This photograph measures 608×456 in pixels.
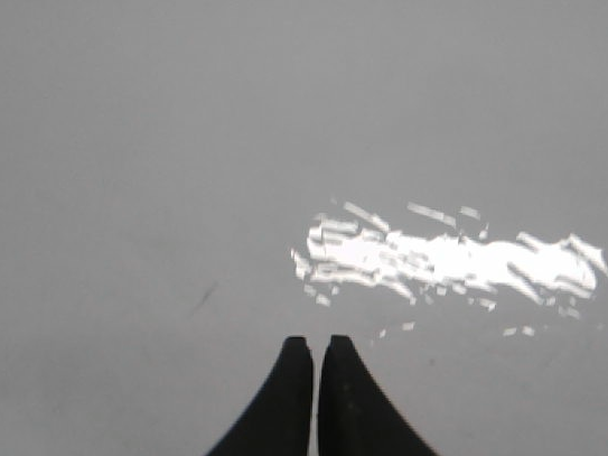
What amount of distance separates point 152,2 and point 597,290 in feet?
0.904

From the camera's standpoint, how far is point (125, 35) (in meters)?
0.305

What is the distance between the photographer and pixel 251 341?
9.49 inches

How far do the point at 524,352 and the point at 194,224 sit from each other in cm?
15.9

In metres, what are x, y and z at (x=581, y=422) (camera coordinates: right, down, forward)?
(0.115, 0.080, 0.228)

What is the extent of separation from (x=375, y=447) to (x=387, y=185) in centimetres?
20.6

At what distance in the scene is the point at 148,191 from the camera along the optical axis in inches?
10.52

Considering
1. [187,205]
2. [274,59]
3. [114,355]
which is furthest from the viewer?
[274,59]

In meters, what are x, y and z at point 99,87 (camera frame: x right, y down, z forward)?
(-0.106, -0.073, 0.290)

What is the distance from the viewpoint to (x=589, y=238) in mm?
263

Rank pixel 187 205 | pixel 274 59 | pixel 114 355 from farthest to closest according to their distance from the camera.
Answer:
1. pixel 274 59
2. pixel 187 205
3. pixel 114 355

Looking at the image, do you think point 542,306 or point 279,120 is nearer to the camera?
point 542,306

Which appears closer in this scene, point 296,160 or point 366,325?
point 366,325

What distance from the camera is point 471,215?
26.7 centimetres

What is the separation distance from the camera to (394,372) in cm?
23.6

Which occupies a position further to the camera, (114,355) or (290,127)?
(290,127)

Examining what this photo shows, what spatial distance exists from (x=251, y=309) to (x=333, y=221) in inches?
2.24

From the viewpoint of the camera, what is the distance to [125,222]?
0.260 m

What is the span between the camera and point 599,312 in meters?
0.248

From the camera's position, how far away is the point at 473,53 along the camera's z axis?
0.305 m

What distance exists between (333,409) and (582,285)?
205 millimetres

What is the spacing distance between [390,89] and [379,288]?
0.112 metres

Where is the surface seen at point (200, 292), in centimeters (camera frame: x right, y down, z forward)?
(-4.6, 2.9, 24.8)
